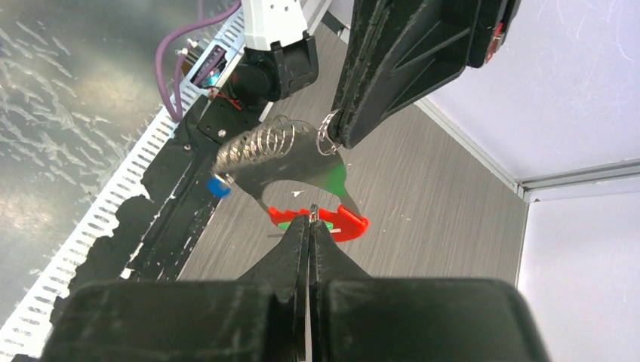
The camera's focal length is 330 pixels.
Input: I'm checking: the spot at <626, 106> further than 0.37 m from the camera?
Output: yes
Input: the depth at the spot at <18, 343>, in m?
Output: Roughly 0.332 m.
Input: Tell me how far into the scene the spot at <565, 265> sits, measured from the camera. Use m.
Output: Maybe 0.740 m.
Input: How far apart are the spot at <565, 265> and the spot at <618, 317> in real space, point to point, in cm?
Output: About 13.6 cm.
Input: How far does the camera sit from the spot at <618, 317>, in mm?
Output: The depth is 623 mm.
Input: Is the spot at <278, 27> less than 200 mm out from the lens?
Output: no
